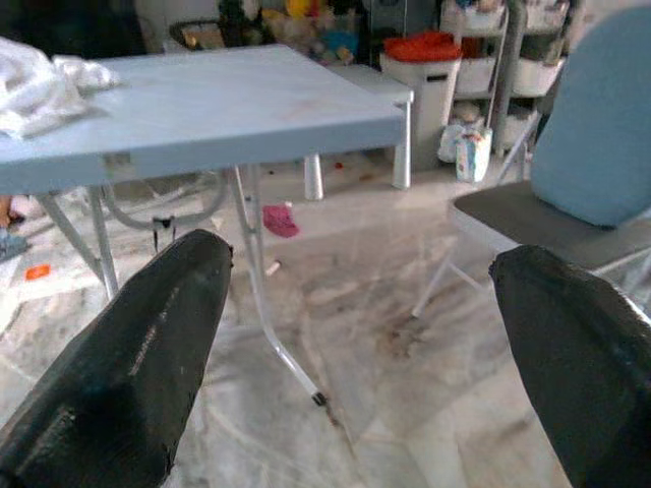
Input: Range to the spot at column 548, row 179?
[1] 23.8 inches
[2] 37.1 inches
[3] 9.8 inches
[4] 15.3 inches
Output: [2] 37.1 inches
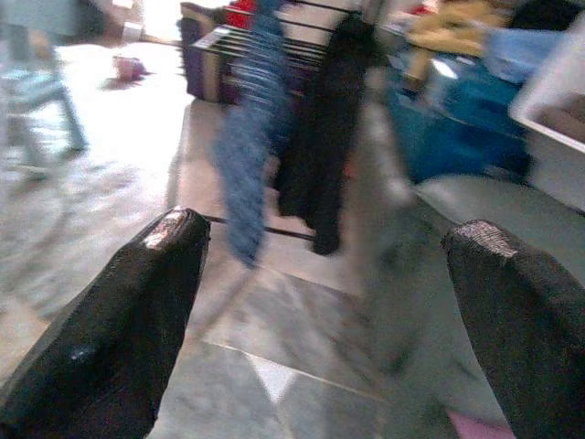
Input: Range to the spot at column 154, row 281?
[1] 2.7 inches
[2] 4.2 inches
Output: [1] 2.7 inches
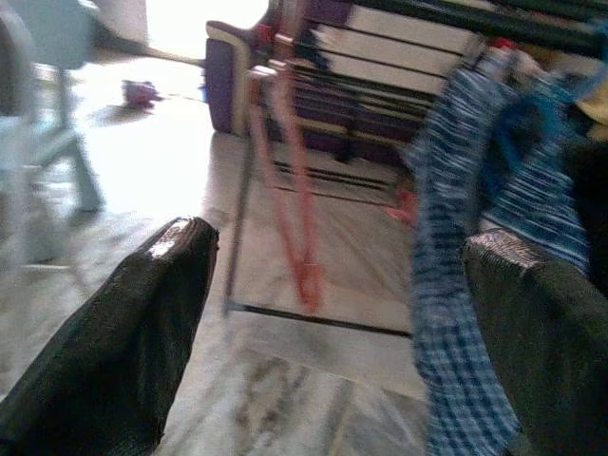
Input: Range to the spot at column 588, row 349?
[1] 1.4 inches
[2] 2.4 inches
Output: [2] 2.4 inches
